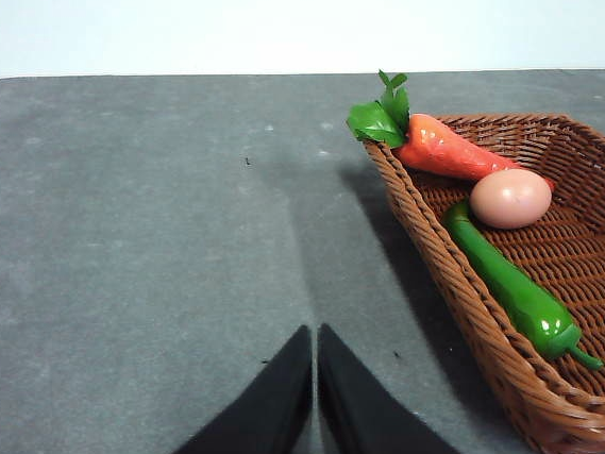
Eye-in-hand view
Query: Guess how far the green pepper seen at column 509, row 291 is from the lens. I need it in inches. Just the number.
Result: 10.2
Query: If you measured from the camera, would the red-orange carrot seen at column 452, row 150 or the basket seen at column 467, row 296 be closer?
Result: basket
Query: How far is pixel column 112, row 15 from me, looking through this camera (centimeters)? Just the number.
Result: 67.5
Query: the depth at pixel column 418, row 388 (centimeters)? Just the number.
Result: 25.6
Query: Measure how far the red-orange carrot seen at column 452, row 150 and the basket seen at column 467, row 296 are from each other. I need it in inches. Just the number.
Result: 7.1
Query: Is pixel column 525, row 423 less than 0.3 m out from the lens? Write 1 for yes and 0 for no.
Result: 1
